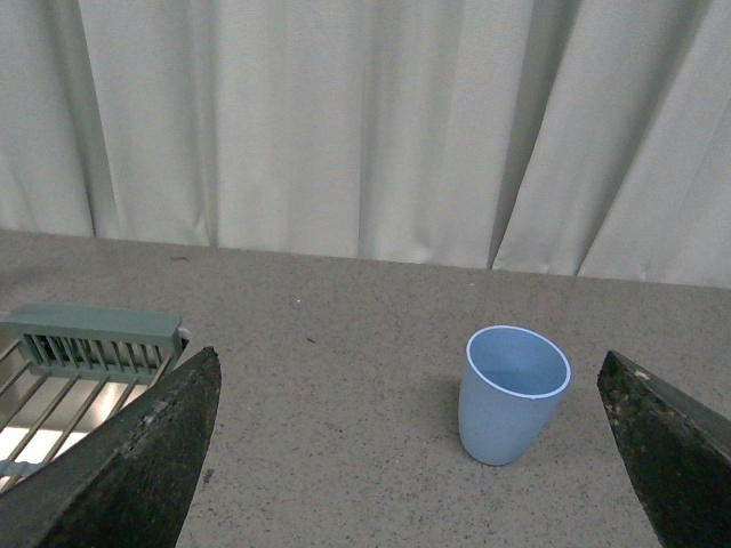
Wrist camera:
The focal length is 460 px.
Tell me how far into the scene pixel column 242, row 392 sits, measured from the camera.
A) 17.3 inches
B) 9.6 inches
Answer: A)
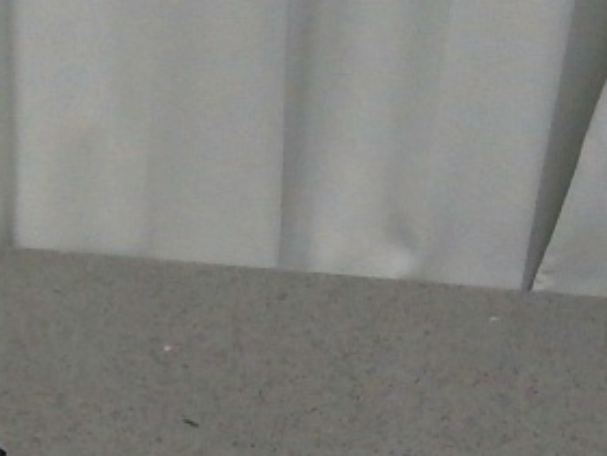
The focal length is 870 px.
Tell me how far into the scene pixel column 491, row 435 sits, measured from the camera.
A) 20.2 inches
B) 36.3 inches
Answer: A)
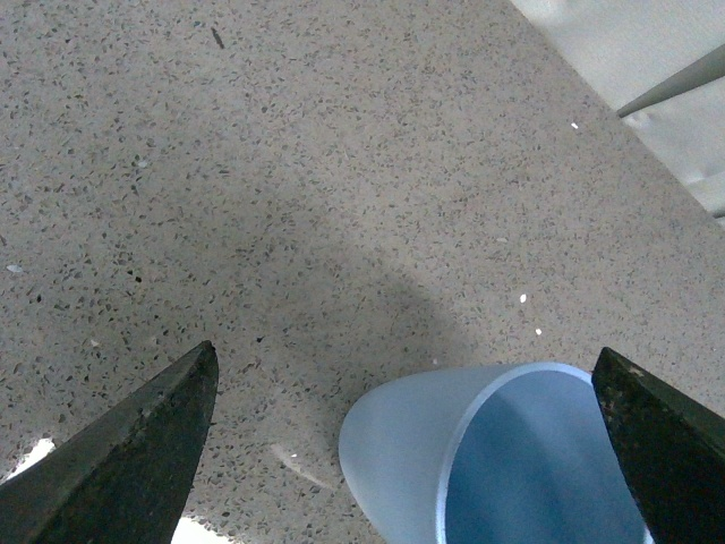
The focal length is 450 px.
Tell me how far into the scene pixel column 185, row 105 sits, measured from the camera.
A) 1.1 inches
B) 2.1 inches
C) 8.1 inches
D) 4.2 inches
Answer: C)
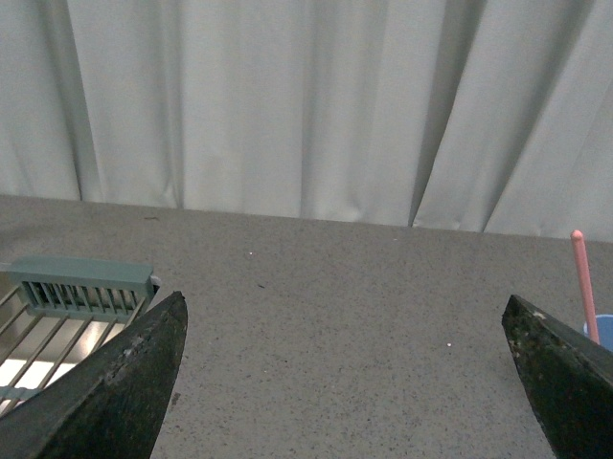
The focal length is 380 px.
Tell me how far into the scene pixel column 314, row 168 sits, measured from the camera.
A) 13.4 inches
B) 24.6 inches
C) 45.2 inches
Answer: B)
